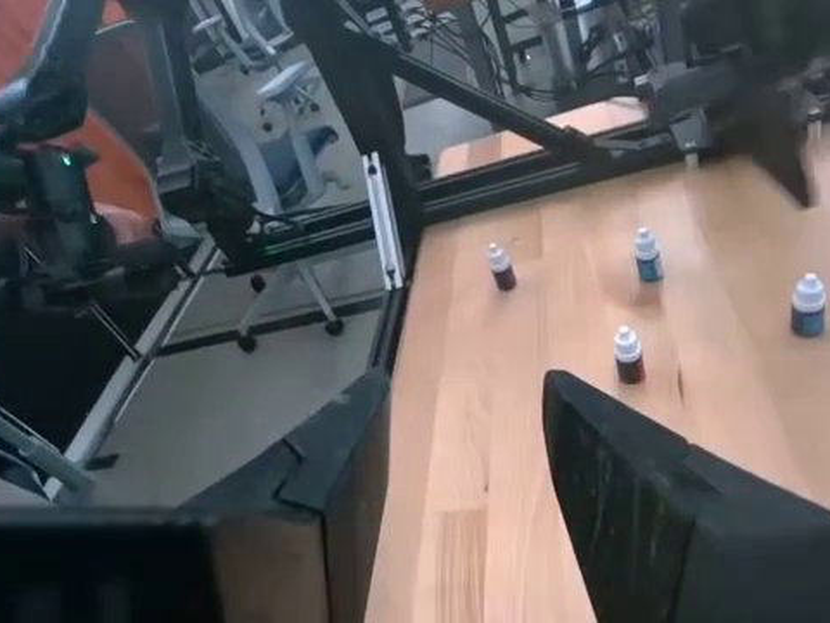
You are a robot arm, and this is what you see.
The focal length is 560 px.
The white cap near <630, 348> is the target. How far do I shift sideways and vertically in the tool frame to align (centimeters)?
Right: 13.5 centimeters; down: 10.5 centimeters.
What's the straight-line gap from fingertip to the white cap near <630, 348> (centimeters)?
About 31.1 centimeters.
